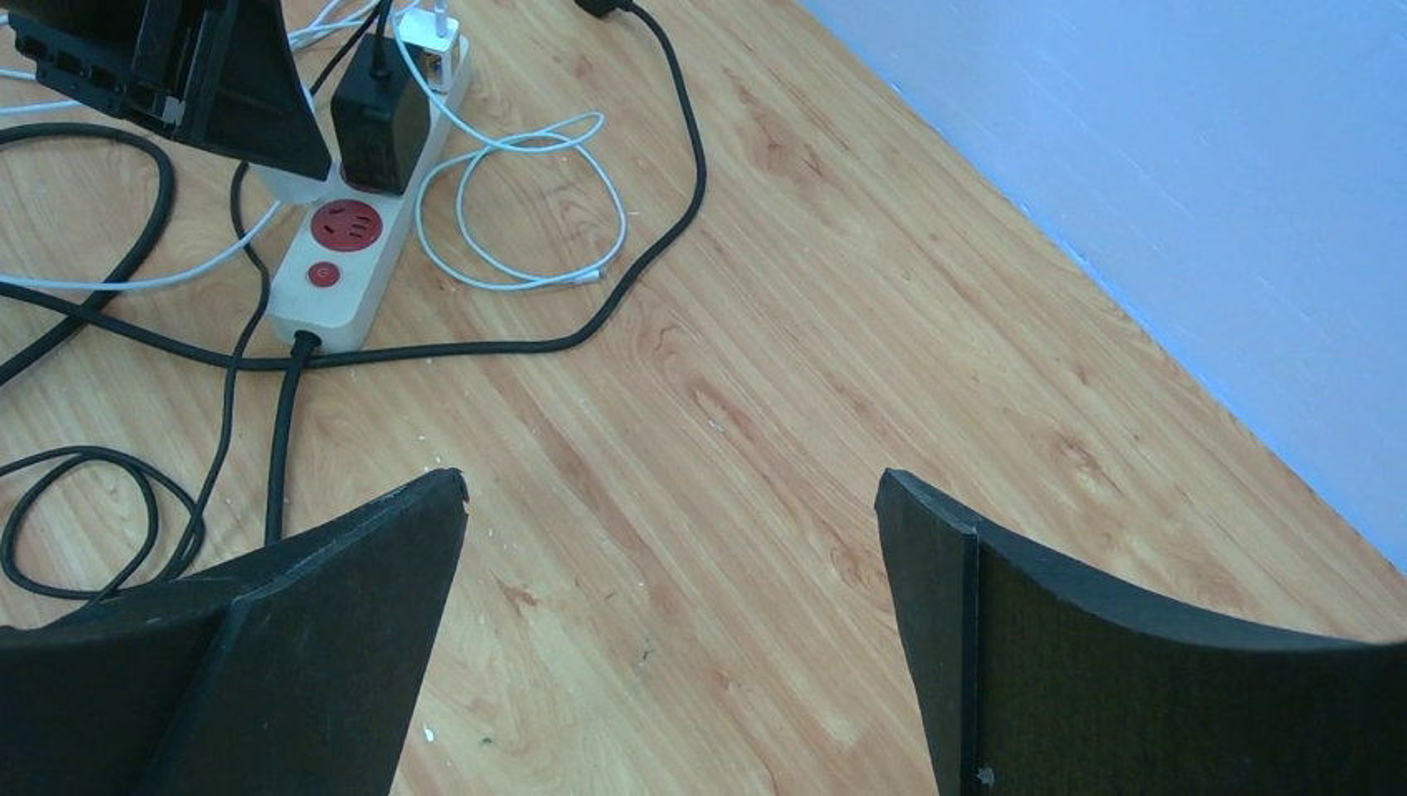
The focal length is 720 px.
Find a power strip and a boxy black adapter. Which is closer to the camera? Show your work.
Power strip: at (354, 228), depth ≈ 39.8 cm
Boxy black adapter: at (379, 100), depth ≈ 36.0 cm
Depths: 36.0 < 39.8
Closer: boxy black adapter
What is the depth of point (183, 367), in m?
0.368
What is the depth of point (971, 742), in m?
0.099
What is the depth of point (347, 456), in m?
0.367
